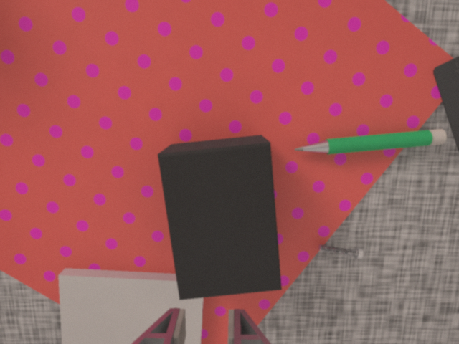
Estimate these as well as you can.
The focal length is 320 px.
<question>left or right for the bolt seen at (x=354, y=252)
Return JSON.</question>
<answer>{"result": "right"}</answer>
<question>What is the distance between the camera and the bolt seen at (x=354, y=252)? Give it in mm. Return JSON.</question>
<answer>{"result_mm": 211}</answer>
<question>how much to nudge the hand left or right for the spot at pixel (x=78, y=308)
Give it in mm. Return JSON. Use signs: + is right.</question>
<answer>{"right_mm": -94}</answer>
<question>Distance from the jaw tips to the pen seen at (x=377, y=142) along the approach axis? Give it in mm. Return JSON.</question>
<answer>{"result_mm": 86}</answer>
